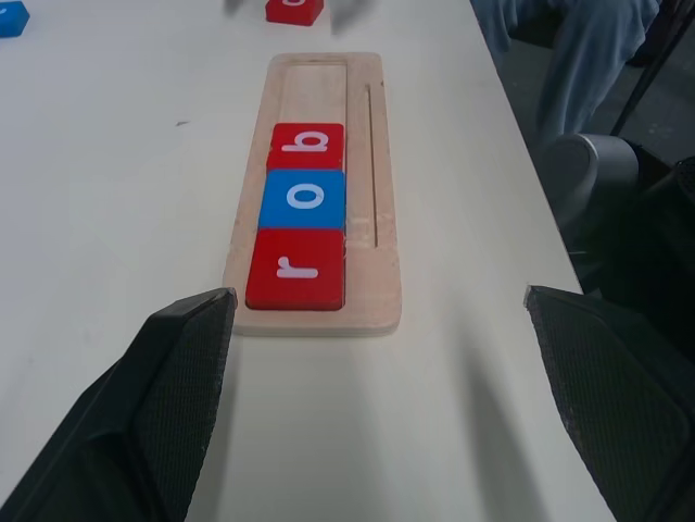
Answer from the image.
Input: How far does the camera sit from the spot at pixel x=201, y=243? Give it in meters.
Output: 0.159 meters
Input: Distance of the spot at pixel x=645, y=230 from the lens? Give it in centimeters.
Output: 30.2 centimeters
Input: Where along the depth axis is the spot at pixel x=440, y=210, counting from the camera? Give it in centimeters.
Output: 16.8 centimeters
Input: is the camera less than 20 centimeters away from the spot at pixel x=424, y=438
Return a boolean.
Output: true
